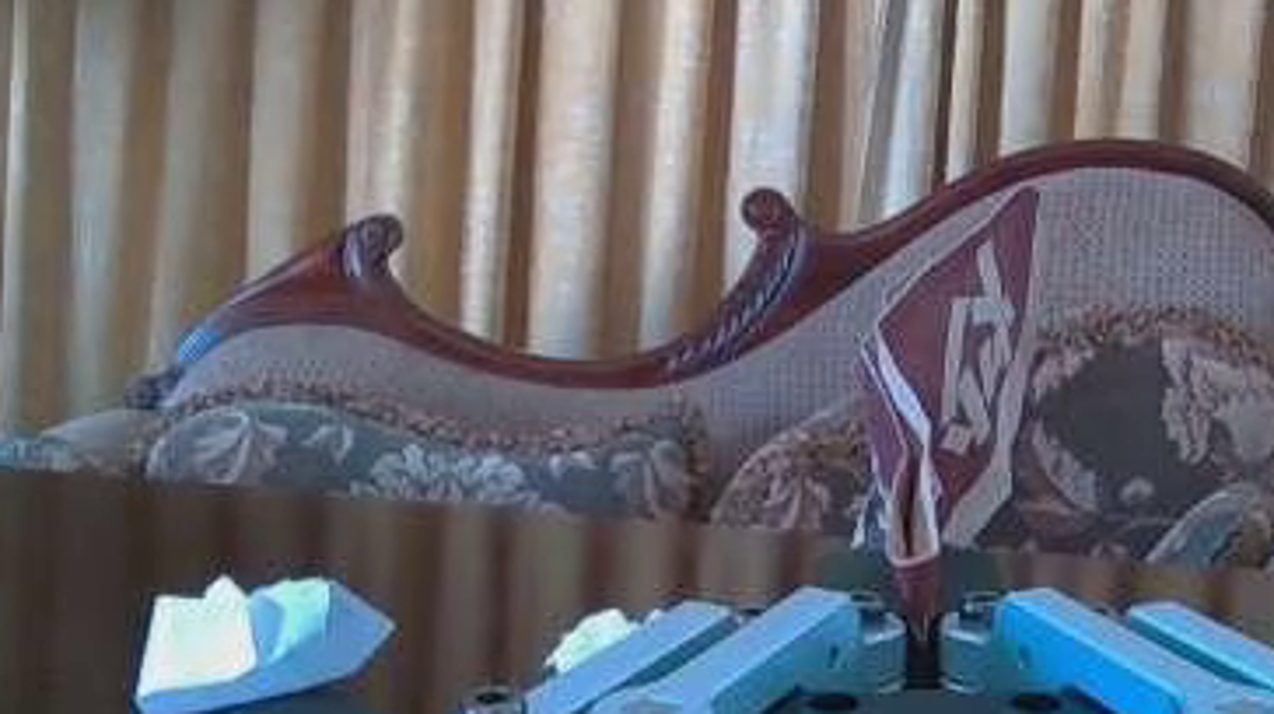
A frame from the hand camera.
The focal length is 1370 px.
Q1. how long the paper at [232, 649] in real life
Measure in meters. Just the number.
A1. 0.082

